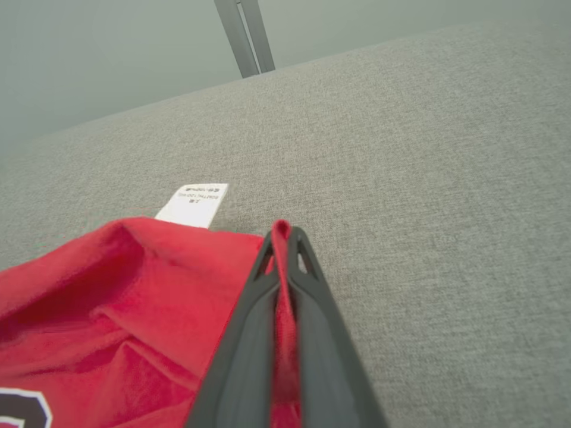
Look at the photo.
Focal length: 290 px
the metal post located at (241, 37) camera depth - 56.6 cm
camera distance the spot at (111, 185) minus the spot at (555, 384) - 13.7 cm
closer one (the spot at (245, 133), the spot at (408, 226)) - the spot at (408, 226)
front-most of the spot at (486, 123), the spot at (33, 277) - the spot at (33, 277)
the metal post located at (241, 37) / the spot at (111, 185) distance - 46.1 cm
